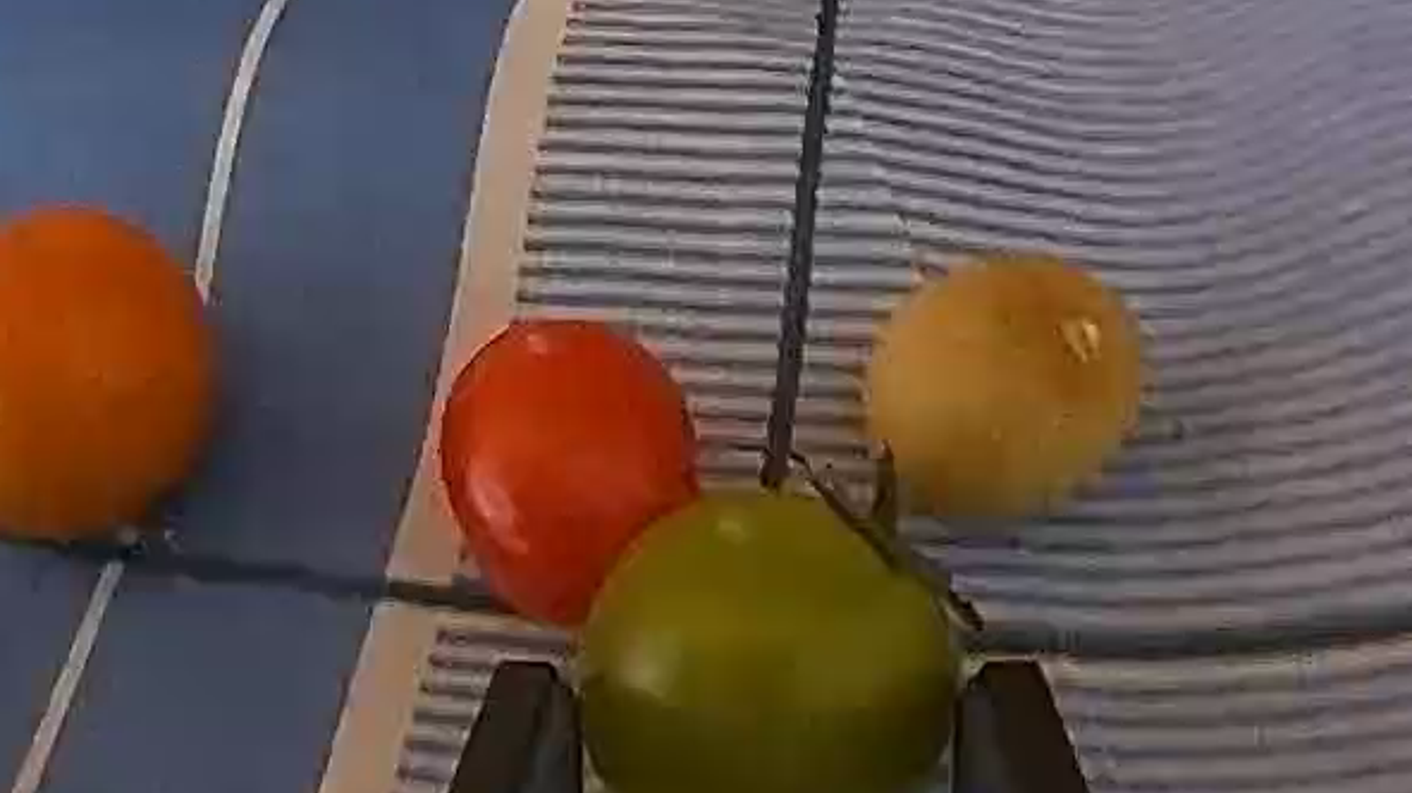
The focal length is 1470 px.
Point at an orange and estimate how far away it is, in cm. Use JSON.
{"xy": [58, 371], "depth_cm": 14.4}
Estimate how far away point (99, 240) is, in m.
0.150
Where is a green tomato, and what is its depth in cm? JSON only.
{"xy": [768, 665], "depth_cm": 11.2}
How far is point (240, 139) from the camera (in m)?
0.184
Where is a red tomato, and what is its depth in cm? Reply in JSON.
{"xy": [565, 466], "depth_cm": 13.6}
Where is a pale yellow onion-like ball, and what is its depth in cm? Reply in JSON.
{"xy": [1007, 383], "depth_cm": 13.5}
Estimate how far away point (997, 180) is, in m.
0.168
